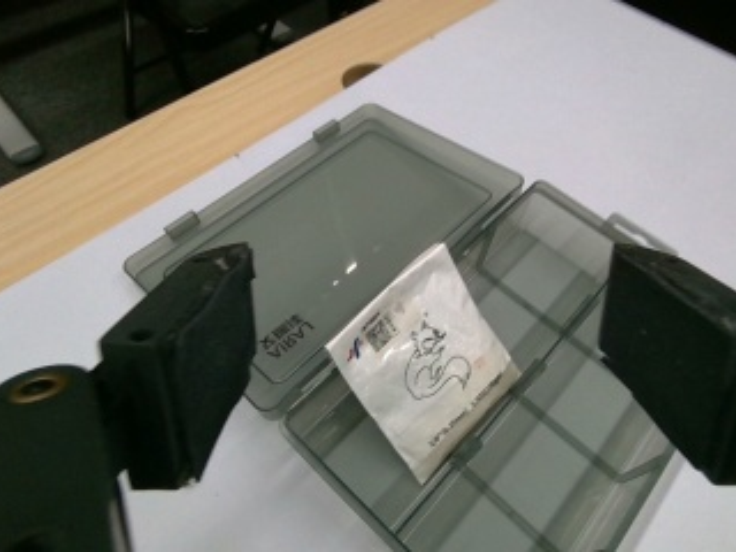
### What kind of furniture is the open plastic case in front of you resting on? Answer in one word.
Table

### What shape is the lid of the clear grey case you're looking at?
Rectangular with rounded corners

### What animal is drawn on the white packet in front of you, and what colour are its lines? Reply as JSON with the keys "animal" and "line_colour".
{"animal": "fox", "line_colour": "black"}

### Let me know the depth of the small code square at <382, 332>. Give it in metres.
The distance from the camera to the small code square at <382, 332> is 0.223 meters.

